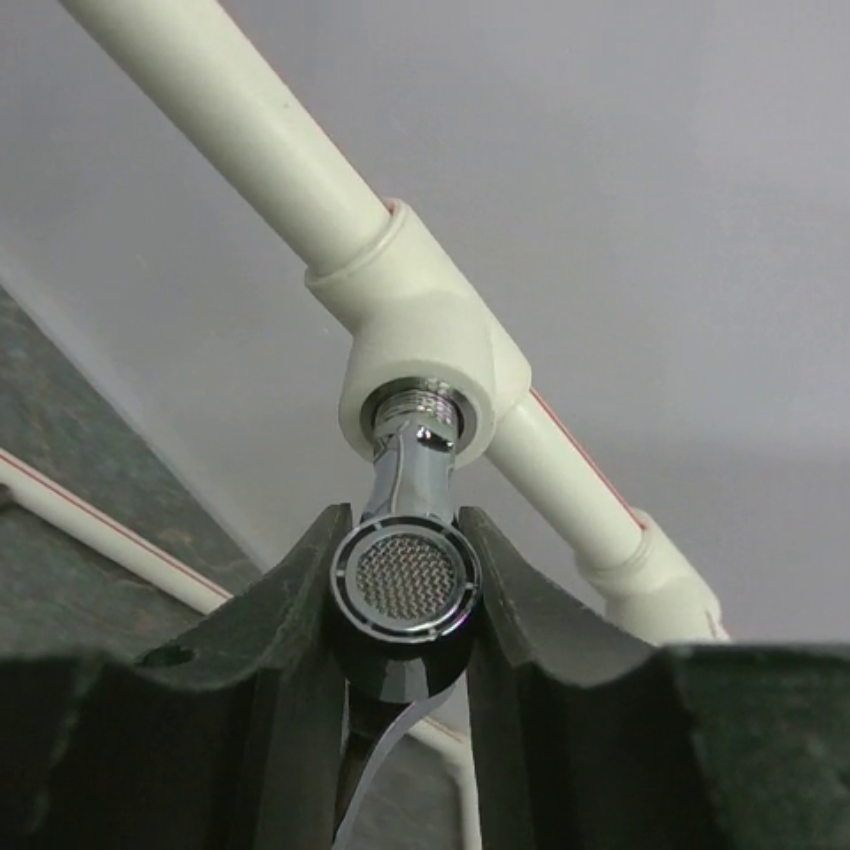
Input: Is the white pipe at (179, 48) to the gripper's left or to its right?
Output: left
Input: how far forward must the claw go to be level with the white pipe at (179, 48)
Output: 0.067 m
